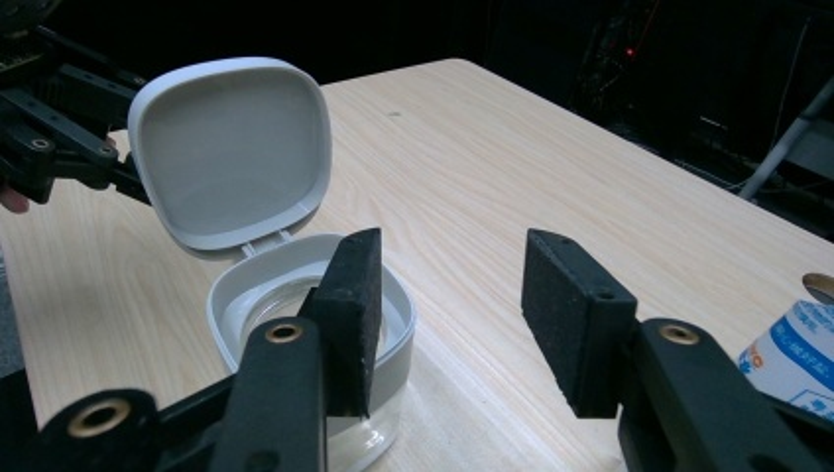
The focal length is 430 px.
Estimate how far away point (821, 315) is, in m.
0.113
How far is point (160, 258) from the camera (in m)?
0.313
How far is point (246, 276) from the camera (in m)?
0.186
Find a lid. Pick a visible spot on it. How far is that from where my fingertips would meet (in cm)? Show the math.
Where the fingertips would meet: at (450, 260), depth ≈ 11.2 cm
Lid: at (231, 124), depth ≈ 16.5 cm
Ahead = object depth − fingertip depth = 16.5 − 11.2 = 5.3 cm
Right of the fingertips ≈ -8.1 cm
Down from the fingertips ≈ -5.0 cm
Straight-line distance = √(ahead² + right² + down²) = √(5.3² + (-8.1)² + (-5.0)²) = 10.9 cm
